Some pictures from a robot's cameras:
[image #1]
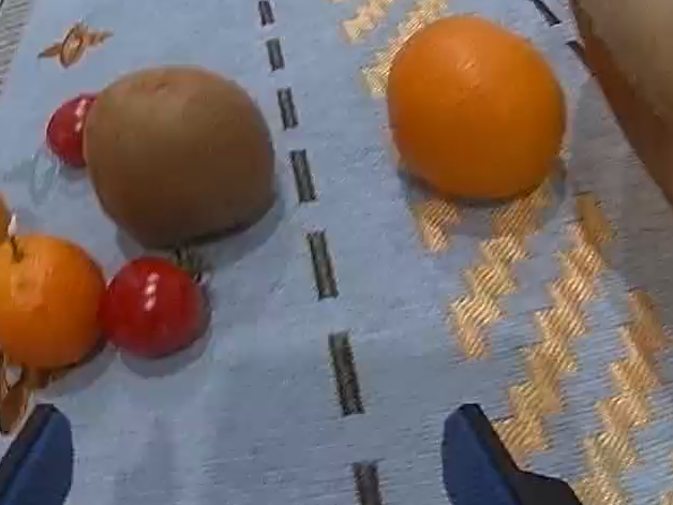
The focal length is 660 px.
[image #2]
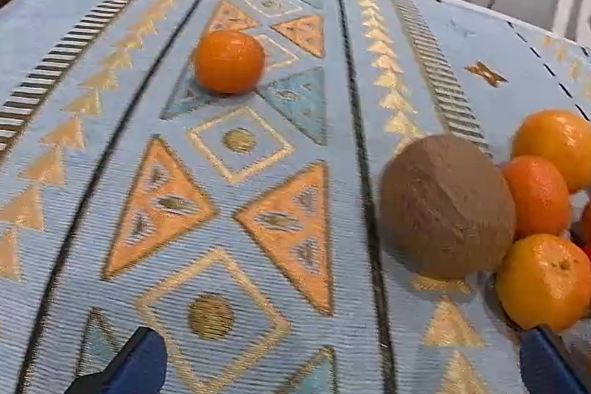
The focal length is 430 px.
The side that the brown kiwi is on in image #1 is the left.
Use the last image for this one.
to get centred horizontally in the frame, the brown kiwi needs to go left.
